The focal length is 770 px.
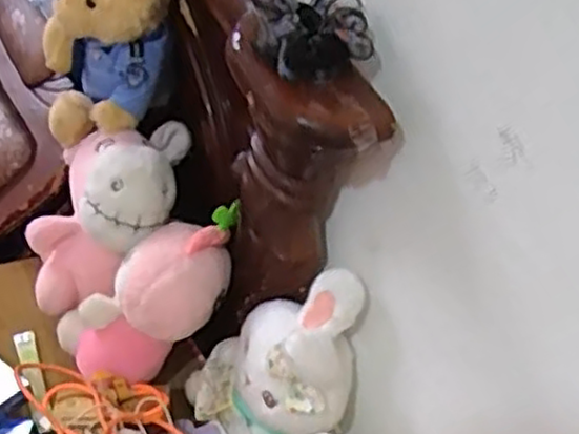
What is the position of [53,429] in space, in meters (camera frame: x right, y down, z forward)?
(-0.236, 0.214, 0.729)

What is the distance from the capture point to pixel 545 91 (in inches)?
20.62

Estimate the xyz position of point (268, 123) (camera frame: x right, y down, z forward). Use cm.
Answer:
(-2.0, -7.3, 62.1)

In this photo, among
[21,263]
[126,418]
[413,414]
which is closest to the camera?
[413,414]

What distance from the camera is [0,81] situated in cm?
100.6

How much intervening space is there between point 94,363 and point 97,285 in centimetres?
8.6

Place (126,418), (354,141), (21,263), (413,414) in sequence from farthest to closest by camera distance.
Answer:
(21,263) → (126,418) → (413,414) → (354,141)

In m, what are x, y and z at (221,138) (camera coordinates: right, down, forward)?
(-0.083, -0.091, 0.904)

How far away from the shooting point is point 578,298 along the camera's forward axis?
528 mm

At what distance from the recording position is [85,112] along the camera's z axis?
32.90 inches

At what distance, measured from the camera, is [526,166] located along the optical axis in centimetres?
54.5

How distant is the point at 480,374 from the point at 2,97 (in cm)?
69.7

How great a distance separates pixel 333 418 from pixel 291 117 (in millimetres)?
280

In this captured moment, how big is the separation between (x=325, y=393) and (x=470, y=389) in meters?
0.127

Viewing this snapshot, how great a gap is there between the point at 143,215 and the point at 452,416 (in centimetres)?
34.2

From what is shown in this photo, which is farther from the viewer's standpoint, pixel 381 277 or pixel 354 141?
pixel 381 277

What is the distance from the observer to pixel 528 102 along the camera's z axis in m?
0.536

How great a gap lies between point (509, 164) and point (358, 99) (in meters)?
0.114

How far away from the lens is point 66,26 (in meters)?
0.824

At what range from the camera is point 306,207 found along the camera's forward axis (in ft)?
2.354

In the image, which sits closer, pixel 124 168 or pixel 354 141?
pixel 354 141

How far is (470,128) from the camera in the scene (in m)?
0.578

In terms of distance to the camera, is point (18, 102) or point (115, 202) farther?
point (18, 102)
